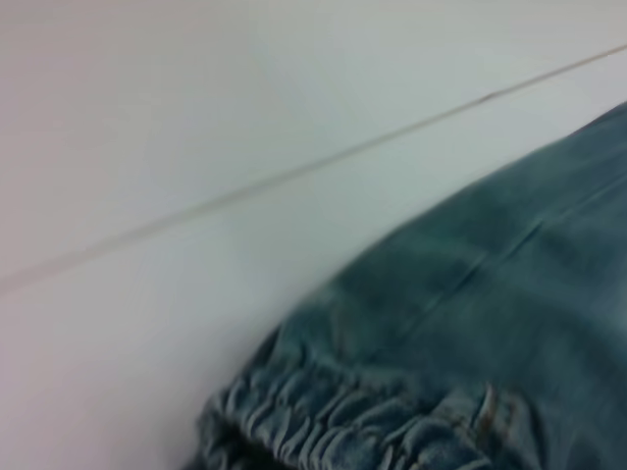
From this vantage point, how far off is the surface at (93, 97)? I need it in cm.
46.3 centimetres
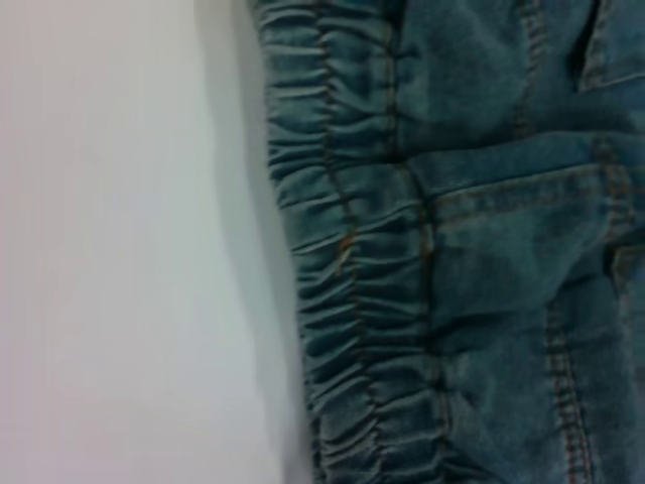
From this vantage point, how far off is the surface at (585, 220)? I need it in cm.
20.3 centimetres
